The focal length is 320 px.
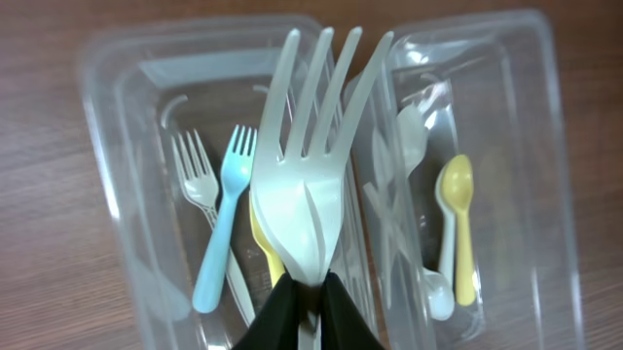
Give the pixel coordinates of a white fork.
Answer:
(307, 185)

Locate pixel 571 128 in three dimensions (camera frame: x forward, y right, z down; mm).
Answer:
(353, 293, -53)

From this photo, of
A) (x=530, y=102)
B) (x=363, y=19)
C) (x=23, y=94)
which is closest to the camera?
(x=23, y=94)

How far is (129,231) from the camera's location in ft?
0.836

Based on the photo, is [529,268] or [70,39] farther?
[529,268]

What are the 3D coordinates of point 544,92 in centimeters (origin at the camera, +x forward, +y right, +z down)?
(34.1, 25.4, -9.1)

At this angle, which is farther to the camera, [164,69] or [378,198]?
[378,198]

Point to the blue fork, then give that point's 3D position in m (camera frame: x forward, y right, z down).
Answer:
[223,224], at (0.268, -0.076, 0.041)

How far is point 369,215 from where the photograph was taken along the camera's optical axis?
0.992 ft

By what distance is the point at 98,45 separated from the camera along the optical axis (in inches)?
9.50

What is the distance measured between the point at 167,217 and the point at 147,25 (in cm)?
15.4

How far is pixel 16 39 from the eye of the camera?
0.229 metres

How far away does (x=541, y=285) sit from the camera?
358mm

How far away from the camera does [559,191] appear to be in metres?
0.355

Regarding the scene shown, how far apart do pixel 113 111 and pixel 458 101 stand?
313 millimetres

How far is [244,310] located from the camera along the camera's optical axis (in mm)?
280

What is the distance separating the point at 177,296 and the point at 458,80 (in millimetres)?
331

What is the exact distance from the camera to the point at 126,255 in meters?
0.255

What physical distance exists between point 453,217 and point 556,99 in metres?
0.183
